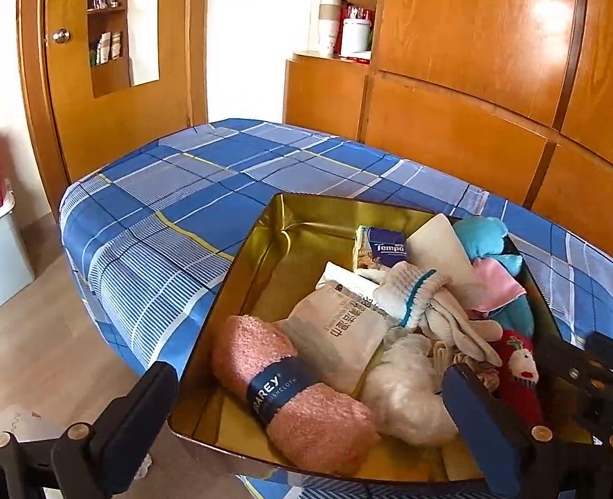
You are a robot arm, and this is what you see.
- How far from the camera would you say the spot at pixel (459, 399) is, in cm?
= 9.0
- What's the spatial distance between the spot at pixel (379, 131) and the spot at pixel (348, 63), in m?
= 0.174
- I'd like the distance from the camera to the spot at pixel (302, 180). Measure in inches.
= 19.1
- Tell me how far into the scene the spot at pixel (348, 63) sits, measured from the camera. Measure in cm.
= 62.0
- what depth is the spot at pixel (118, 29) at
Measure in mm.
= 1577
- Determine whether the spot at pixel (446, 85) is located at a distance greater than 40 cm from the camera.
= yep
